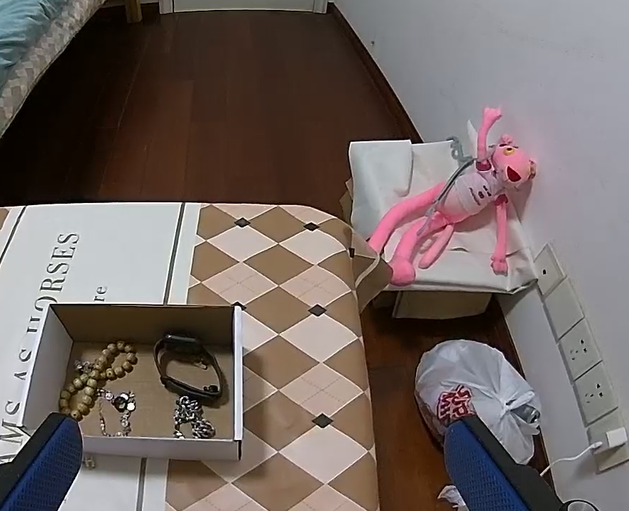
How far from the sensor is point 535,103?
0.774 meters

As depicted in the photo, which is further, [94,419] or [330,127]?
[330,127]

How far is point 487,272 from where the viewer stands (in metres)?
0.862

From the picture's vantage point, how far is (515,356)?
0.886m

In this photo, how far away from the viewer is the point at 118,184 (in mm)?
1165

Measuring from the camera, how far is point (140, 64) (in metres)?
1.646

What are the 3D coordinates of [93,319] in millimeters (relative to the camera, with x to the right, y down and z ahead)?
(-200, 56, 359)

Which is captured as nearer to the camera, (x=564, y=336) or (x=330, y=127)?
(x=564, y=336)

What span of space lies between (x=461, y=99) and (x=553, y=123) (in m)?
0.381

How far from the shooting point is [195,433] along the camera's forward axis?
0.349 m

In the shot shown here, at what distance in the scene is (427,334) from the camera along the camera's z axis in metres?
0.972

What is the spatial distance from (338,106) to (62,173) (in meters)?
0.994

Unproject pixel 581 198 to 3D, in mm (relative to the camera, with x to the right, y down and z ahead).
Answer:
(484, -111, 680)

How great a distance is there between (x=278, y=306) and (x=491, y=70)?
0.817m

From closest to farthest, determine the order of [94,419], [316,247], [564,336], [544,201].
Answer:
[94,419] → [316,247] → [564,336] → [544,201]

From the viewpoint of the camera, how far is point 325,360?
0.419 meters

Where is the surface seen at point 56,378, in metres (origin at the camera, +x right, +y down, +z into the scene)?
(-0.235, 0.111, 0.339)

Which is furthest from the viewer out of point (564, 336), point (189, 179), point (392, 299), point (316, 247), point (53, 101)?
point (53, 101)

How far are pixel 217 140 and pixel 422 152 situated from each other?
655 millimetres

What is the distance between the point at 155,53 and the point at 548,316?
5.936 ft

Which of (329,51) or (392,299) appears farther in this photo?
(329,51)

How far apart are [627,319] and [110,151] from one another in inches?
55.29

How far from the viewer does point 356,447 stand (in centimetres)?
36.5
